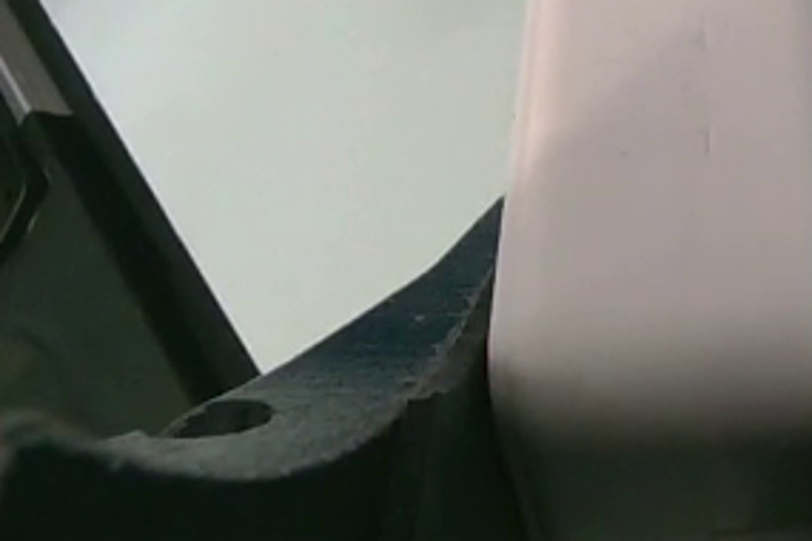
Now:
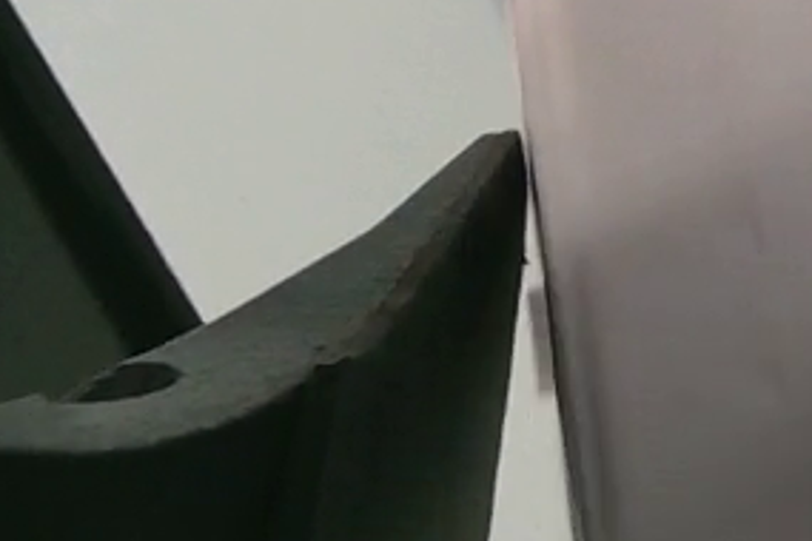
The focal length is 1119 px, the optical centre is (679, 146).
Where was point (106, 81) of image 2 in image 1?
[277, 324]
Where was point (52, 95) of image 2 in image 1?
[230, 342]
